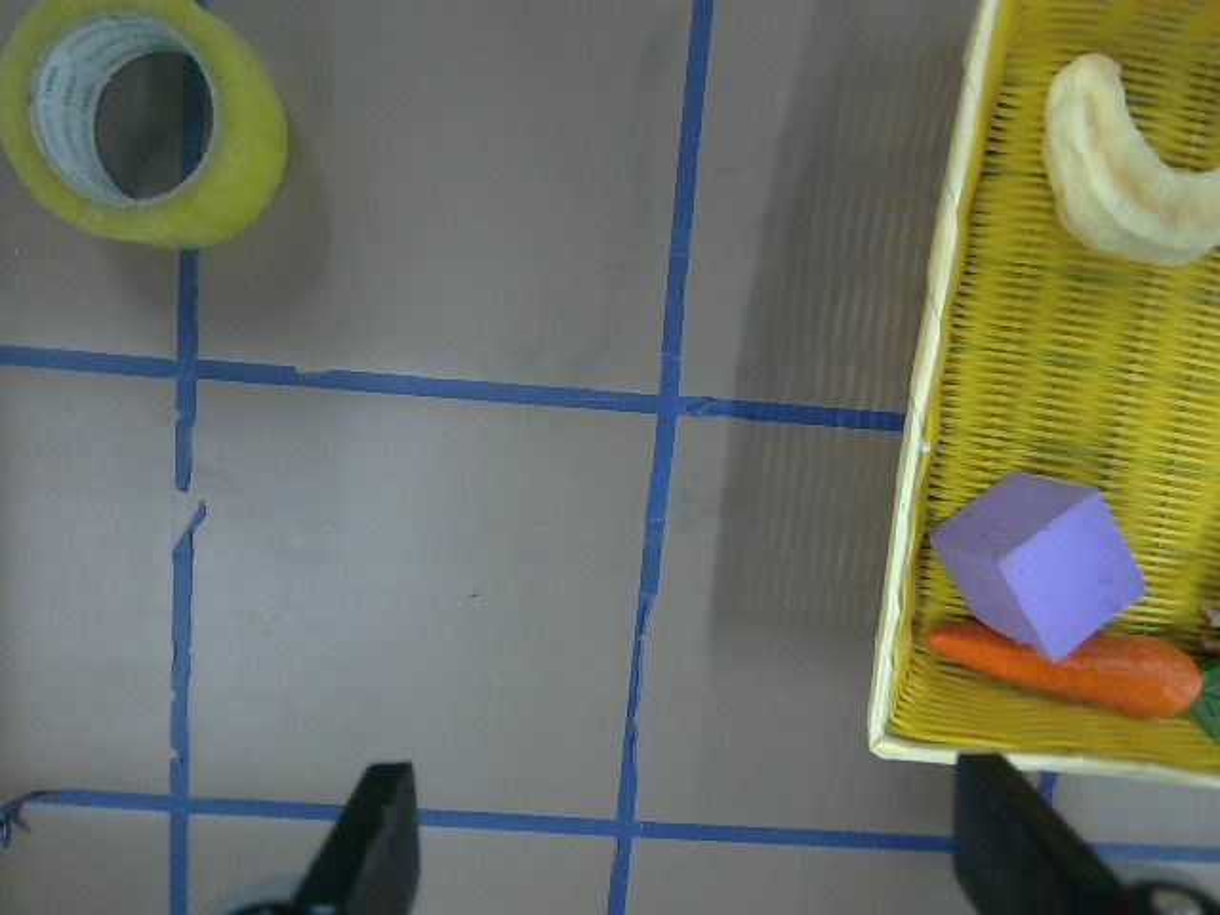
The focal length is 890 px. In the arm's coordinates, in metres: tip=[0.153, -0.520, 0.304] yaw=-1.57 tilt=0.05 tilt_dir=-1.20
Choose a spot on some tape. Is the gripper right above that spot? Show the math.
Tape: at (69, 46)
Going straight down, the gripper lands at: (613, 522)
Gap right in the image ≈ -0.235 m
Gap up in the image ≈ 0.225 m
Image right, in the arm's axes = (cos(yaw), sin(yaw)) = (cos(-1.57), sin(-1.57)) = (0.001, -1.000)
Image up, in the arm's axes = (-sin(yaw), cos(yaw)) = (1.000, 0.001)
Move = gap right × image right + gap up × image up = -0.235 × (0.001, -1.000) + 0.225 × (1.000, 0.001) = (0.225, 0.235) m
Target = tip + move = (0.153, -0.520) + (0.225, 0.235) = (0.378, -0.285) m
Length of the move = √(0.225² + 0.235²) = 0.325 m
Lined up (within 0.02 m)? 0.325 ≥ 0.02, so no
